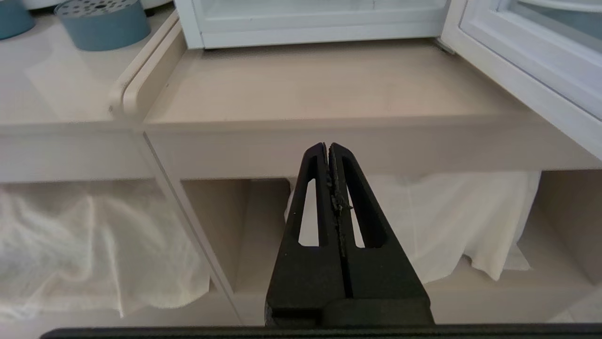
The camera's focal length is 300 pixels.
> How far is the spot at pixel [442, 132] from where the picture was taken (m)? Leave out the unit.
0.346
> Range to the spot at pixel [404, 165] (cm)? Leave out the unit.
38.7
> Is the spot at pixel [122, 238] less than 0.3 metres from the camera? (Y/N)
N
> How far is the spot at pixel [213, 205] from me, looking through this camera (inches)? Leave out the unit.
22.1
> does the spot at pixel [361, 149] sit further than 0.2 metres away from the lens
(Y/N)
Y
